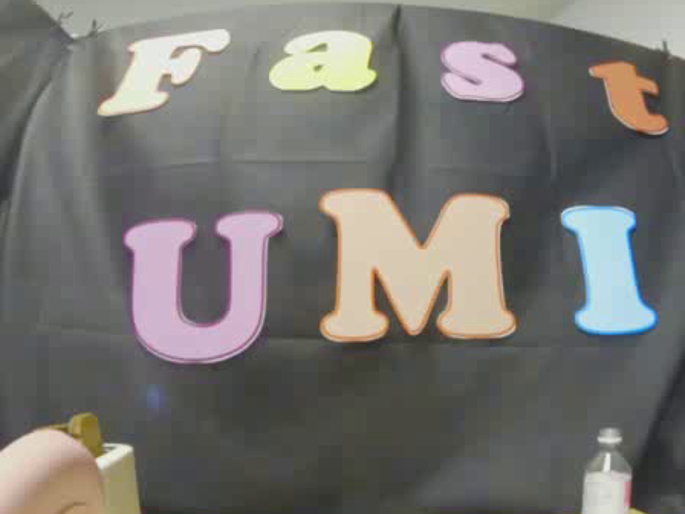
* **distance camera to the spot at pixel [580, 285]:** 38.1in.
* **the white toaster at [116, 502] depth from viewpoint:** 19.3in.
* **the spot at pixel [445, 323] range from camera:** 36.9in.
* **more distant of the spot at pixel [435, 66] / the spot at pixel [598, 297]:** The spot at pixel [435, 66].
